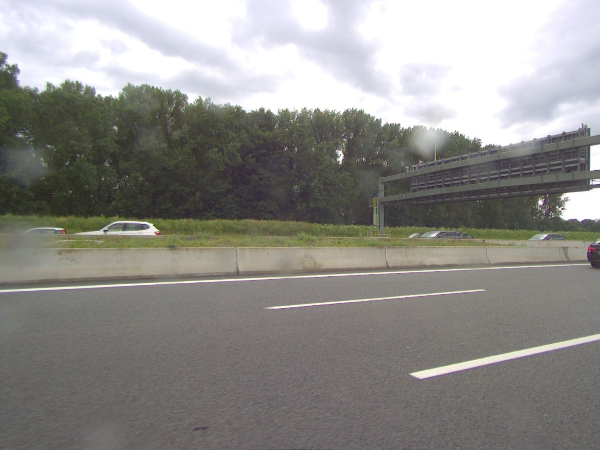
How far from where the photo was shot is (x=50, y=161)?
6453 centimetres

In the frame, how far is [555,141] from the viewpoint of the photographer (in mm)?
34862

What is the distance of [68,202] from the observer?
6682cm

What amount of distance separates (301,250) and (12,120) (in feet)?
232

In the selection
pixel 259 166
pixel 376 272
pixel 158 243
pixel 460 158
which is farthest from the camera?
pixel 259 166

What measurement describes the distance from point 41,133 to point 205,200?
30.0 meters

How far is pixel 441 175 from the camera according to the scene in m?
47.6

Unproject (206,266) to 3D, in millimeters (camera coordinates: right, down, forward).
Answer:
(-2817, 1184, 11055)

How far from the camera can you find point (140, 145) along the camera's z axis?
6658 centimetres

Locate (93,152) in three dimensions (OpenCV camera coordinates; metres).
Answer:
(-43.22, -14.50, 77.03)

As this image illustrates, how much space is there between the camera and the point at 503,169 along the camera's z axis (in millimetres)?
41233

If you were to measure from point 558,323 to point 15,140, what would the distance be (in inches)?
2992

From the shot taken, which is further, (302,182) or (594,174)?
(302,182)

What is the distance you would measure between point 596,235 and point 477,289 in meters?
9.51

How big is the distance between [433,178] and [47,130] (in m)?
63.6

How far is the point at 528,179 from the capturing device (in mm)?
36870

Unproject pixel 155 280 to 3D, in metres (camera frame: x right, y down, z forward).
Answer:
(-3.67, 1.35, 9.34)

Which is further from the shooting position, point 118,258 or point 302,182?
point 302,182

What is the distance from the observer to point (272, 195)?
79.8m

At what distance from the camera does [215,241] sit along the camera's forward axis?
12996mm

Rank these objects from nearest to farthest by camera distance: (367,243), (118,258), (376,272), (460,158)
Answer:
1. (118,258)
2. (376,272)
3. (367,243)
4. (460,158)

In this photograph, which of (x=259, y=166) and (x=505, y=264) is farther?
(x=259, y=166)

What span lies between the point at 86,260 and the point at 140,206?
60.9 metres
